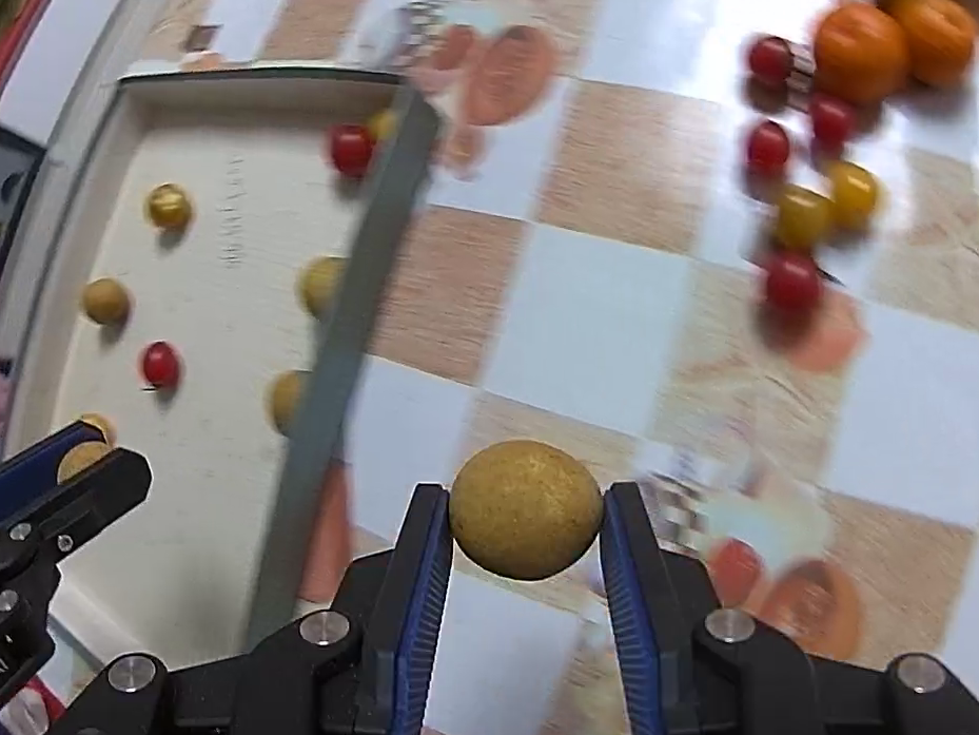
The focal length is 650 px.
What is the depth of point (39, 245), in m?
1.22
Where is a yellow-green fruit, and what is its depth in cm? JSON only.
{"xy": [524, 505], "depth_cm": 10.8}
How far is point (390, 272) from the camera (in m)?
0.26
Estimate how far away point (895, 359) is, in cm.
19.5
